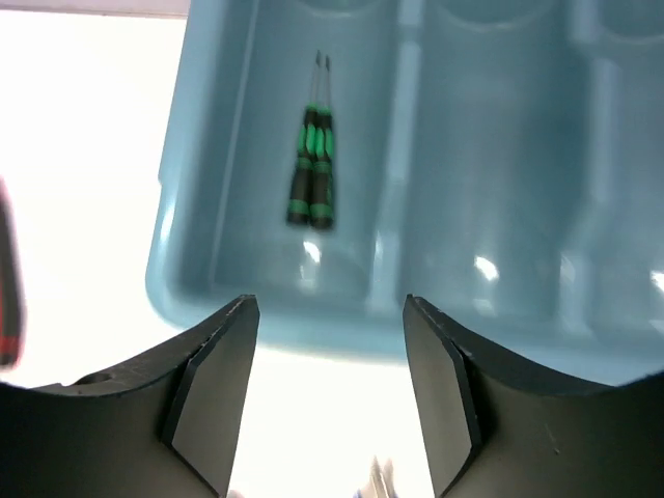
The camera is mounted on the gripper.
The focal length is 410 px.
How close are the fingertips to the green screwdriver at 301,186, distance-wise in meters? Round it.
The fingertips are 0.17 m from the green screwdriver at 301,186.
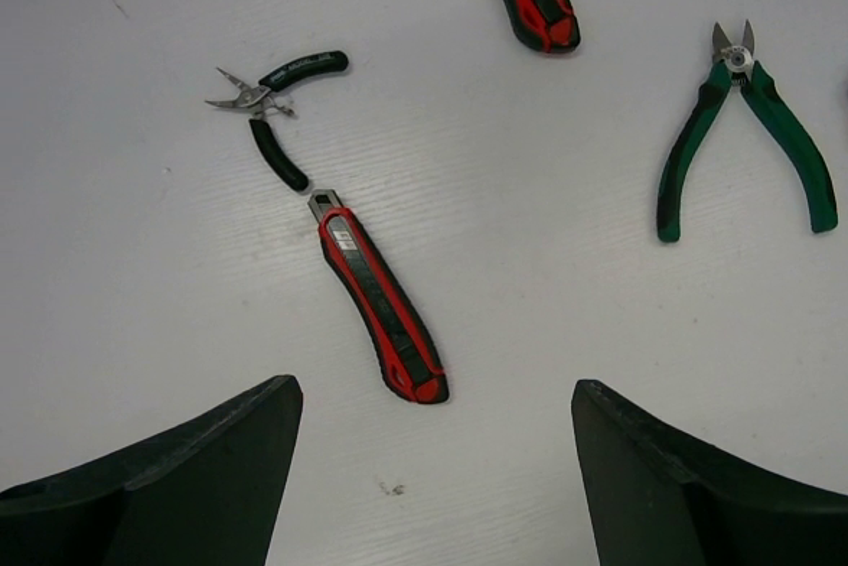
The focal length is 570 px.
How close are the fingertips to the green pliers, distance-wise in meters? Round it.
The fingertips are 0.34 m from the green pliers.
